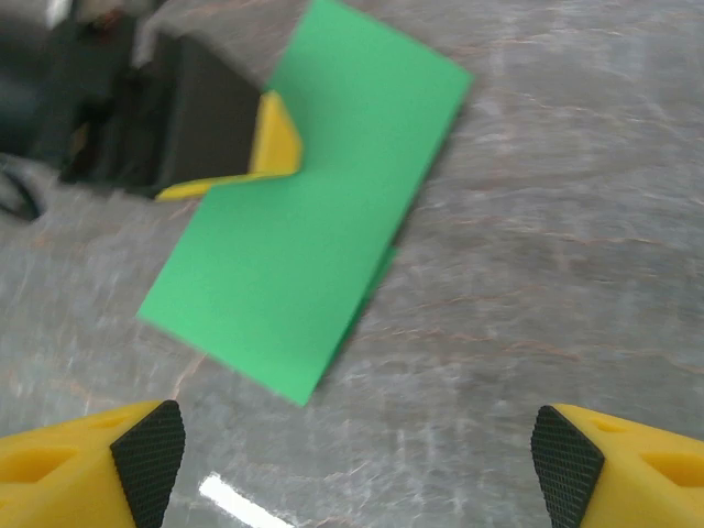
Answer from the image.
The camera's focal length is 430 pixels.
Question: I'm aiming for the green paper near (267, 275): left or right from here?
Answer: Looks like left.

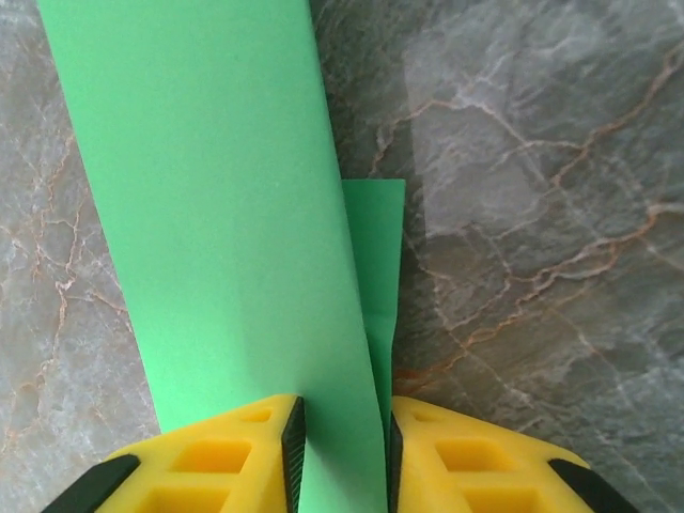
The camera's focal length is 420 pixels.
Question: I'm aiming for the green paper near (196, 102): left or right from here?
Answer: Looks like left.

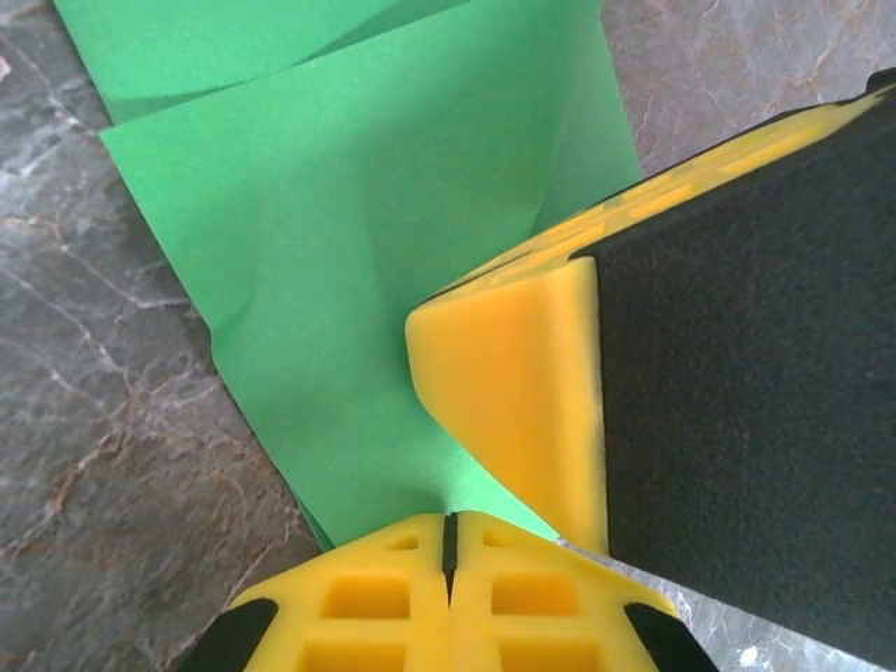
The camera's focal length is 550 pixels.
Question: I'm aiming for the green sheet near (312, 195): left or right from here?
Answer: Looks like left.

